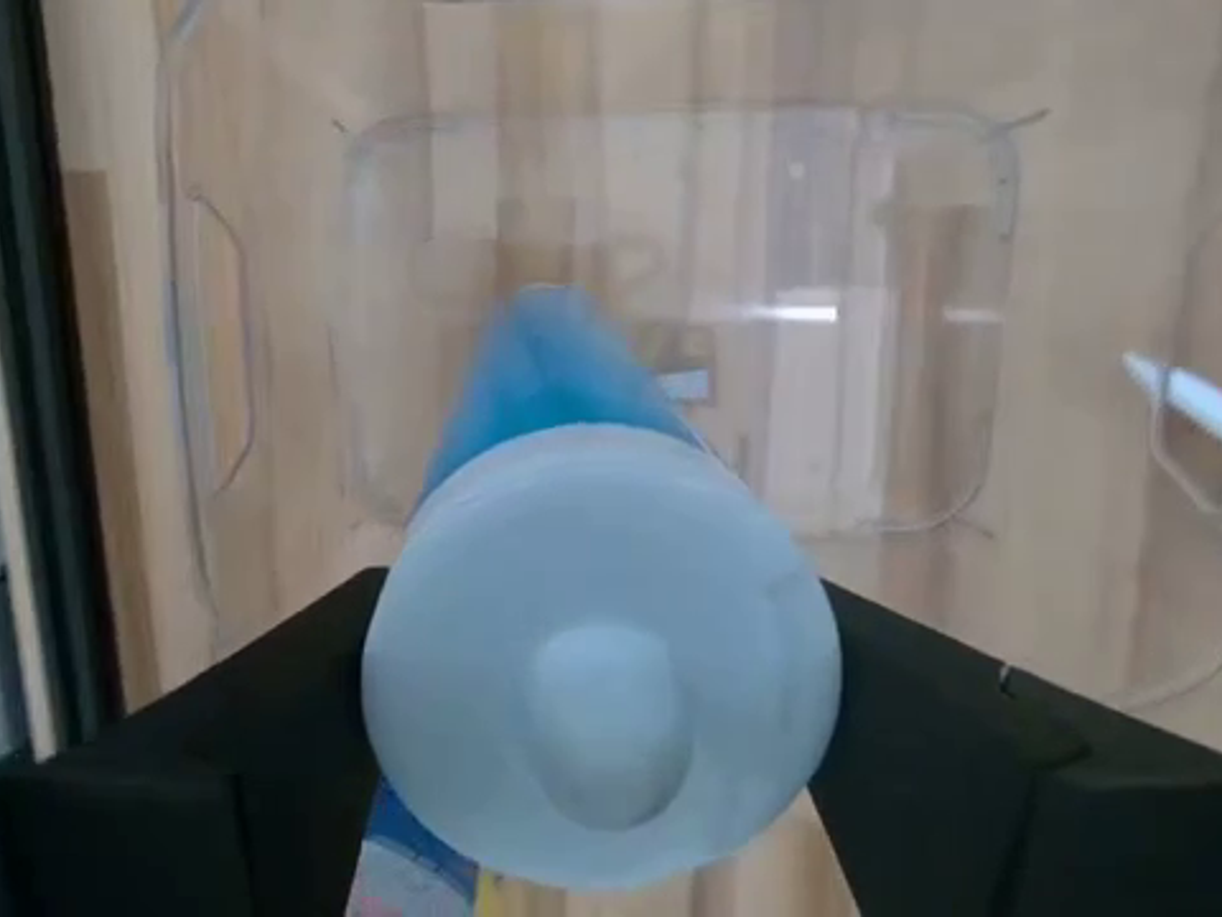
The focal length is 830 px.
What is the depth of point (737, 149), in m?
0.275
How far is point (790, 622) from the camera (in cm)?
8.0
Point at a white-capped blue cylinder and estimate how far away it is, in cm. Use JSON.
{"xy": [602, 648], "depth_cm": 7.7}
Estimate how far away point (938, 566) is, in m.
0.299
